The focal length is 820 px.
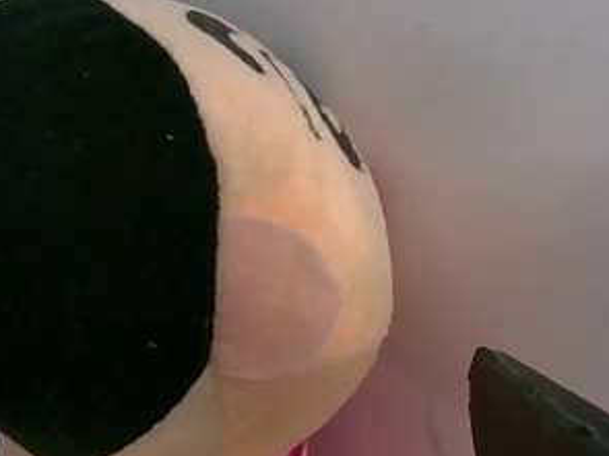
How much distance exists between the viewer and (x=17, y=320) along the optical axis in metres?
0.137

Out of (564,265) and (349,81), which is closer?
(564,265)

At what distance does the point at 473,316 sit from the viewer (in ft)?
0.558

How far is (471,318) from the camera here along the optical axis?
17.1cm

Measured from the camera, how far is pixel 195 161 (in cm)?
13.4

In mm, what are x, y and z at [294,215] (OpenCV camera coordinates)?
(-2, -2, 142)

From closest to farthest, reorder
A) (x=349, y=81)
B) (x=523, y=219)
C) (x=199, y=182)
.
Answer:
1. (x=199, y=182)
2. (x=523, y=219)
3. (x=349, y=81)

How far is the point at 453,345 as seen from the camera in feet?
0.580

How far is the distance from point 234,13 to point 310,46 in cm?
2.7

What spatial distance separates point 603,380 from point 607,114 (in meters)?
0.049

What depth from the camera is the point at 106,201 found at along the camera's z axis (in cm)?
13.5

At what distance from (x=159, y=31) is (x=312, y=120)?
34 mm

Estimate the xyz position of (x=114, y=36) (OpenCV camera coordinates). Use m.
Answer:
(-0.033, -0.033, 0.141)

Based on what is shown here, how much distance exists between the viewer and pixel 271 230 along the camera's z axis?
5.45 inches

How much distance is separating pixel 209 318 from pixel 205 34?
53mm

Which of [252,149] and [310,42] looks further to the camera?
[310,42]

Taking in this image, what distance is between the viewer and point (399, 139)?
0.561 feet

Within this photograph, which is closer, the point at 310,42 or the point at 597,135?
the point at 597,135

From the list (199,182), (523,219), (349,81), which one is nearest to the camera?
(199,182)

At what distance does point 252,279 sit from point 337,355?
26mm

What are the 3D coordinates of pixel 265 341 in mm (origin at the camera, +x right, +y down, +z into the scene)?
(-7, 20, 141)

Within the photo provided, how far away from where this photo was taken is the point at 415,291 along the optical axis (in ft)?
0.591

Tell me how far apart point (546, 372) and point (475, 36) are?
0.216 ft
